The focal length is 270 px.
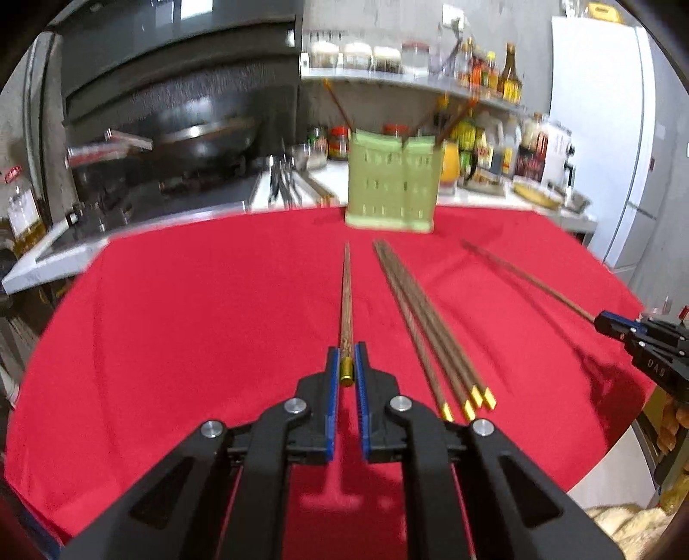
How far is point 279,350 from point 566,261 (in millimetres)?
488

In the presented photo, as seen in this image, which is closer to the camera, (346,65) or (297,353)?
(297,353)

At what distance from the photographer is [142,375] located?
0.586ft

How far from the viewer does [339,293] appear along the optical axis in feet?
0.899

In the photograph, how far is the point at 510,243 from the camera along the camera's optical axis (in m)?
0.384

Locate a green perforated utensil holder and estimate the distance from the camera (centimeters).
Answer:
(394, 181), 35.3 centimeters

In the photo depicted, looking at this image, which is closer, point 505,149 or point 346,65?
point 346,65

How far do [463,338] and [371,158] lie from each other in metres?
0.260

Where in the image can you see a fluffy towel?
(625, 526)

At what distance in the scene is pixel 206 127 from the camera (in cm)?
61.1

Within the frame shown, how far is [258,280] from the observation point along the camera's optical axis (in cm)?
28.8

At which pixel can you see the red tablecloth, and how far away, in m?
[194, 323], 0.232 m

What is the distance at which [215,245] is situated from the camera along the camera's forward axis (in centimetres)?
34.6

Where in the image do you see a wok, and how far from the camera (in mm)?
(203, 138), 411 mm

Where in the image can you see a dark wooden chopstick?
[346,302]

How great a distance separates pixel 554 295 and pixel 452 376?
8.92 inches

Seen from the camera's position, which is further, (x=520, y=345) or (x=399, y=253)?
(x=399, y=253)

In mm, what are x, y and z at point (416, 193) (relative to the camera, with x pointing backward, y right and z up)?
(-363, 107, 142)

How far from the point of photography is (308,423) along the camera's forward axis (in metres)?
0.073

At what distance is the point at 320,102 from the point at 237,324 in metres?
0.764

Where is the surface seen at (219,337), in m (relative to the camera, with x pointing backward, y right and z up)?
(-0.221, -0.113, -0.043)

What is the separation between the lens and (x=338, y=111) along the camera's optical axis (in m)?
0.710
